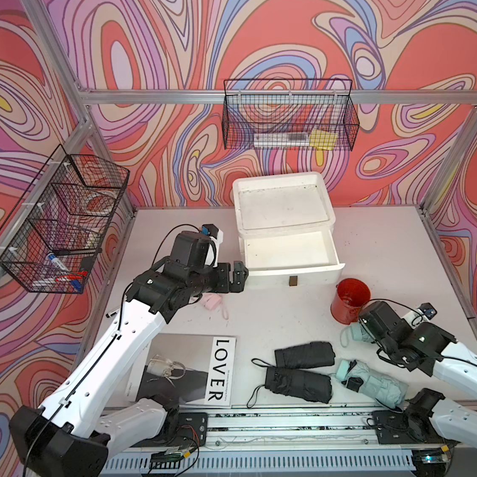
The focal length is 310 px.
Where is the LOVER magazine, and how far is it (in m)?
(197, 369), 0.806 m
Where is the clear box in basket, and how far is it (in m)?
(284, 139), 0.828 m
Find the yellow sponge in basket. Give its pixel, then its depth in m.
(318, 138), 0.926 m
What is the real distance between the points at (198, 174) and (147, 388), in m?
0.720
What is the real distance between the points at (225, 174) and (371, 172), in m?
0.543
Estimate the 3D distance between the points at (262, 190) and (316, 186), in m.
0.168
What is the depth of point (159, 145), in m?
1.058
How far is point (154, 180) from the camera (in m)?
1.165
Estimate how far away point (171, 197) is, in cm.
123.2
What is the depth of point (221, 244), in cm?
69.7
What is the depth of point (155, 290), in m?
0.495
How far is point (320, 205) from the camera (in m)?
0.898
